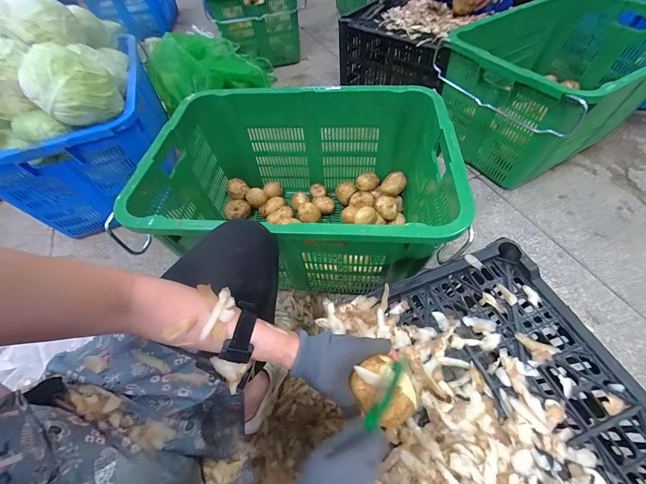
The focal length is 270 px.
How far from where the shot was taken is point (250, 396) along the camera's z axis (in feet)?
1.844

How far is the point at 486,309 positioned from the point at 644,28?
136.5 centimetres

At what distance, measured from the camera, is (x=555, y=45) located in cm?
117.5

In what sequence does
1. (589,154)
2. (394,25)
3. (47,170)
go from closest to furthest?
(47,170) → (589,154) → (394,25)

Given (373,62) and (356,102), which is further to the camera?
(373,62)

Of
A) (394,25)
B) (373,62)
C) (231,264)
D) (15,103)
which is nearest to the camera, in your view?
(231,264)

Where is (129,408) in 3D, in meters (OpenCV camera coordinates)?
(-0.238, 0.204, 0.335)

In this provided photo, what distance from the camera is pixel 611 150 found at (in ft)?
3.478

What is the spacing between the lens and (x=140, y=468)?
0.303 m

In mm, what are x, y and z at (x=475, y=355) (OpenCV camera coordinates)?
(232, 173, 415)

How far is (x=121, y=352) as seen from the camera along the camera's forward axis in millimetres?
346

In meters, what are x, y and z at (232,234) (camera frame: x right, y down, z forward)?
(-0.133, -0.011, 0.401)

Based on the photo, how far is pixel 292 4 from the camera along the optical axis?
1.716 metres

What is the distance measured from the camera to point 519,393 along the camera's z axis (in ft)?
1.263

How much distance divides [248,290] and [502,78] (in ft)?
3.108

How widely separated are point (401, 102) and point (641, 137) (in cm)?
112.1

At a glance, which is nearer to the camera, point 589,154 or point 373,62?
point 589,154

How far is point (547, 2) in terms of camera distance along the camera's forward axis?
987 mm

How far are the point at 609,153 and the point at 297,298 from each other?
130.8 centimetres

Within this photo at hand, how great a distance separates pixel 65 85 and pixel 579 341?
114.3cm

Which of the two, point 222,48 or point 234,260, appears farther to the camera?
point 222,48

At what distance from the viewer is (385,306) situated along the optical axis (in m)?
0.455

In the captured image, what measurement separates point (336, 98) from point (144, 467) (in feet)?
2.746
